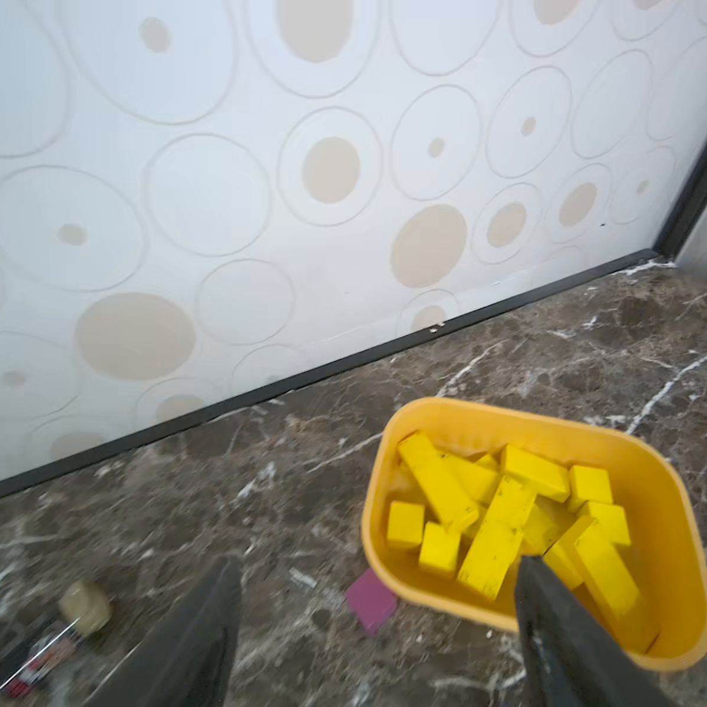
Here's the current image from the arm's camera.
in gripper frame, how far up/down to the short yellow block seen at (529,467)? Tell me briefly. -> Go 17.1cm down.
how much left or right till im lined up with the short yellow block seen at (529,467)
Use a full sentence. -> The off-center distance of the short yellow block seen at (529,467) from the gripper centerline is 14.2cm right.
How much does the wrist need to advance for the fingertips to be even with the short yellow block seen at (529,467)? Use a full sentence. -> Depth-wise, along the approach, the short yellow block seen at (529,467) lies in front of the fingers by 22.3cm.
